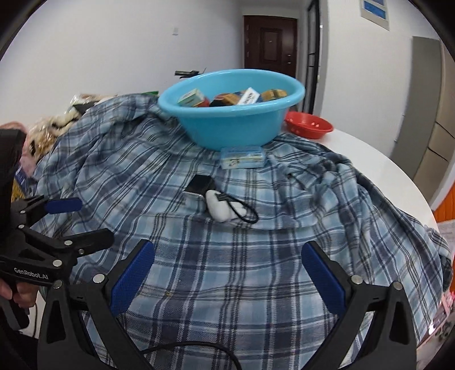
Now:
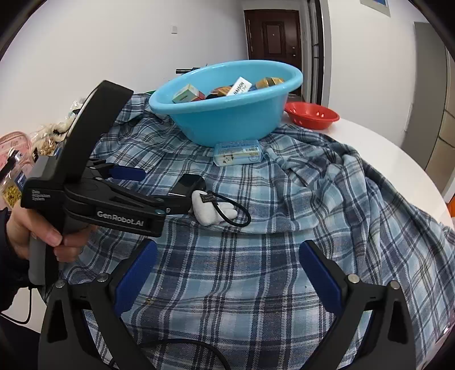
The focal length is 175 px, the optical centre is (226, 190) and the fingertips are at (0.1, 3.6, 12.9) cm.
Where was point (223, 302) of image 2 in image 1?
[241, 290]
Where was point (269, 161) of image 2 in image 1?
[271, 167]
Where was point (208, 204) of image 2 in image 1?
[223, 203]
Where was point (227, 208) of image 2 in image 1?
[237, 207]
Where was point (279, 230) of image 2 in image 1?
[284, 227]
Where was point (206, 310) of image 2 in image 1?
[226, 299]
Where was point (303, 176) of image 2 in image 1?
[302, 181]
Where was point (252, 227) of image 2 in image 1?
[261, 224]
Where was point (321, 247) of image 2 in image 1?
[320, 242]
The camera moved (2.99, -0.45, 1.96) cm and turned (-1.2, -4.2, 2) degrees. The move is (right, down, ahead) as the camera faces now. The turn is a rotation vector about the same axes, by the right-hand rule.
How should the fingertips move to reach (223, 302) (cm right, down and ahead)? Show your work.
Match in image 1: (241, 290)
Lens distortion: too large to triangulate
Depth by eye ≈ 12.5 cm
Right of the camera ≈ -0.2 cm
Down from the camera ≈ 9.3 cm
From the fingertips = (right, down, depth) - fingertips = (-0.2, 9.3, 12.5) - (0.1, 3.6, 12.9) = (-0.3, 5.7, -0.4) cm
Would closing now pinch that exact spot? no
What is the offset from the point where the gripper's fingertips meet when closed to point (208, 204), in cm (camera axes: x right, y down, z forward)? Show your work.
Match in image 1: (223, 203)
Lens distortion: small
Without the rotation = (223, 203) rotated by (1.2, 4.2, -2) degrees = (236, 199)
Disparity in x = 236 - 208 = 28 px
Pixels from centre = 236 - 226 = 10 px
Depth = (focal length * move right - pixels from centre * move ahead) / disparity = (175 * 2.99 - 10 * 1.96) / 28 = (523.25 - 19.6) / 28 = 503.65 / 28 = 18.0 cm
Right of the camera = (x - centre x) * depth / focal length = (208 - 226) * 18.0 / 175 = -1.9 cm
Down from the camera = (y - centre y) * depth / focal length = (204 - 190) * 18.0 / 175 = 1.4 cm
From the fingertips = (right, down, depth) - fingertips = (-1.9, 1.4, 18.0) - (0.1, 3.6, 12.9) = (-2.0, -2.2, 5.1) cm
Would closing now pinch that exact spot? no
